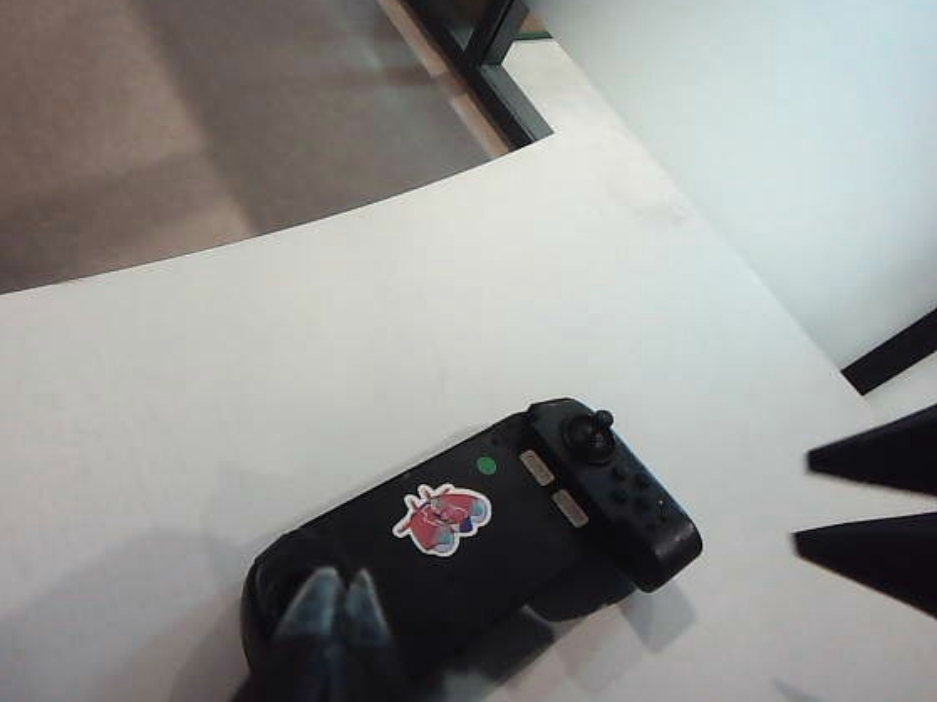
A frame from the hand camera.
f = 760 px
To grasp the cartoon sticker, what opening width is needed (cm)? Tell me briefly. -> A gripper closing on the cartoon sticker needs an opening of about 3.6 cm.
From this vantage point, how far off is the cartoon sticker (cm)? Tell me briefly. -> The distance from the camera to the cartoon sticker is 36.7 cm.
